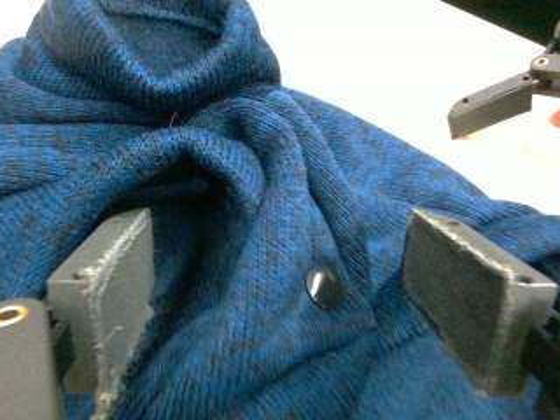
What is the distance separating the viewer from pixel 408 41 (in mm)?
276

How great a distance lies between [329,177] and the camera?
0.392 feet

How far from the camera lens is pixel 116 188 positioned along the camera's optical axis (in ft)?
0.289

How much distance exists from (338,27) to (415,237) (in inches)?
8.31

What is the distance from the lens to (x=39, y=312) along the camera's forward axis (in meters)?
0.059

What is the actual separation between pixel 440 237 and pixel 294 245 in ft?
0.109

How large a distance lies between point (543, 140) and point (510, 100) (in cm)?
6.0

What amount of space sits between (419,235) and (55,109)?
10.4 centimetres

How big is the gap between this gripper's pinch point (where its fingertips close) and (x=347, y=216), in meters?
0.021

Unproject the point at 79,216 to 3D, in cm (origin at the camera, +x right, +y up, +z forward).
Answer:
(-4.7, -0.1, 8.5)

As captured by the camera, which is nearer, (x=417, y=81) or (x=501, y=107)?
(x=501, y=107)

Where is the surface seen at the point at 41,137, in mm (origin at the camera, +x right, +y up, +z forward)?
(-65, 20, 97)

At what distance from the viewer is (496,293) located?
0.243 feet

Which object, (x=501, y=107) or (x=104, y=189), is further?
(x=501, y=107)

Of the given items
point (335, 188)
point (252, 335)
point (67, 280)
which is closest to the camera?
point (67, 280)

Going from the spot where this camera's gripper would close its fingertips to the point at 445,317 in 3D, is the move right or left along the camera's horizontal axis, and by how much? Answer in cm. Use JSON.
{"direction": "right", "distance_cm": 3.8}

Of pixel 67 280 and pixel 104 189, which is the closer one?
pixel 67 280

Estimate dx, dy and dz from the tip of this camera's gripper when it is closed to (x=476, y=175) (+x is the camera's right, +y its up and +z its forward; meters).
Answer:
(0.111, 0.027, 0.109)

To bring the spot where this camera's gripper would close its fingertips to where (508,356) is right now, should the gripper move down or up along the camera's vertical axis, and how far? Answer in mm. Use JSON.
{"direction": "down", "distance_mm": 20}

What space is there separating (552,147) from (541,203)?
0.166 ft

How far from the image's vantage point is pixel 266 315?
0.279ft

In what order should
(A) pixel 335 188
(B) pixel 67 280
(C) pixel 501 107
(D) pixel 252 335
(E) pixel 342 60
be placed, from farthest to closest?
(E) pixel 342 60
(C) pixel 501 107
(A) pixel 335 188
(D) pixel 252 335
(B) pixel 67 280

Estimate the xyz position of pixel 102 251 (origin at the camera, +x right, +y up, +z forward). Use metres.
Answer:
(-0.036, -0.008, 0.073)

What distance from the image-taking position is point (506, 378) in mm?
76

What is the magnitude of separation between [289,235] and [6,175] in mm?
70

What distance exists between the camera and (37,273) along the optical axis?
0.082m

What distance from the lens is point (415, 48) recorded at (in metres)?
0.273
